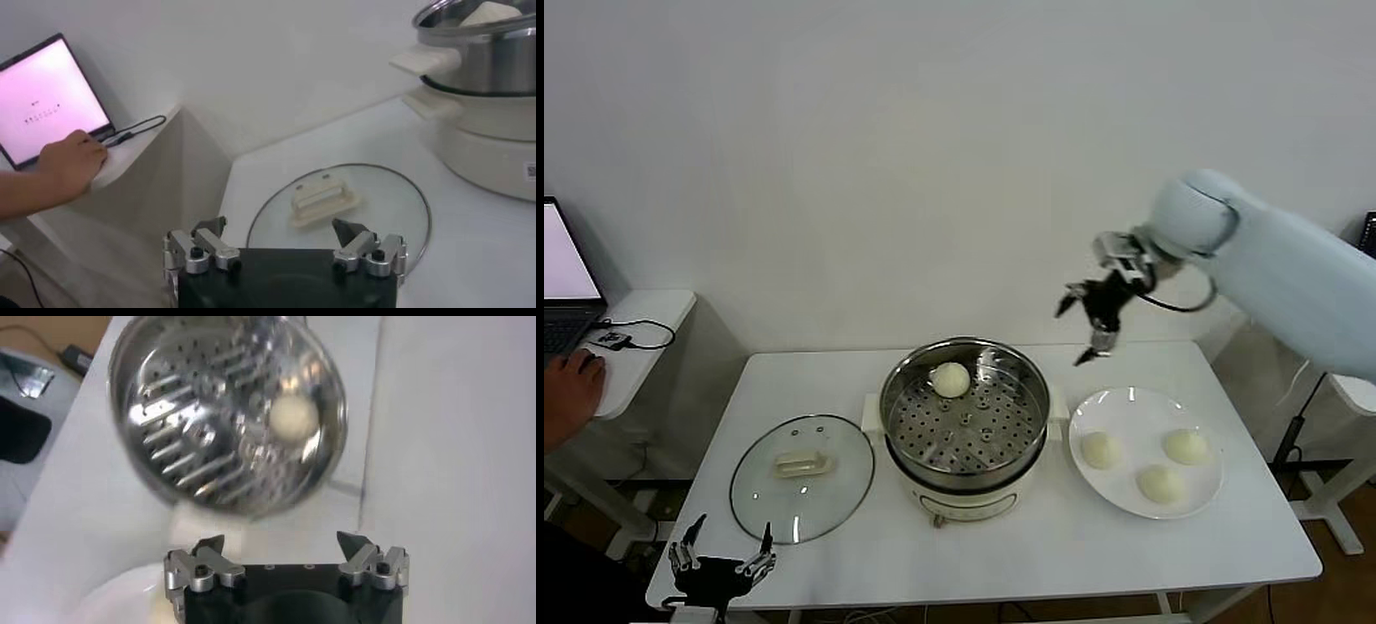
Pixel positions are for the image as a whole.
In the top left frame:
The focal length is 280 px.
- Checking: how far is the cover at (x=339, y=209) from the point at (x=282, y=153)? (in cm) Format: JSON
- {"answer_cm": 30.1}
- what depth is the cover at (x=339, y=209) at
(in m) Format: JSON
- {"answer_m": 0.399}
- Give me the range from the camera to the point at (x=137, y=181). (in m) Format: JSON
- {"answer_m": 0.812}
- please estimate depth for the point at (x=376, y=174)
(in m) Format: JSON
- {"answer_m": 0.473}
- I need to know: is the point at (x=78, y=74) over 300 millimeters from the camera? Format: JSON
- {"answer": true}
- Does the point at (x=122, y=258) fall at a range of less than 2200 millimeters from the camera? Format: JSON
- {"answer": true}
